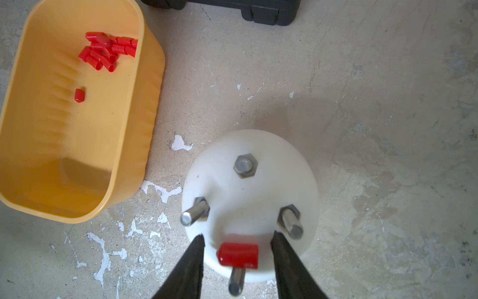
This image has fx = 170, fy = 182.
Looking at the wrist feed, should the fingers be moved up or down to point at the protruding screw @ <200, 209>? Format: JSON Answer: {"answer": "up"}
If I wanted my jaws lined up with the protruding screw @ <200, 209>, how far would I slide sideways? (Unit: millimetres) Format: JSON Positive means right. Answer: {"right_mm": -23}
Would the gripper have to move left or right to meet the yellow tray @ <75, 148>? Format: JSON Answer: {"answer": "left"}
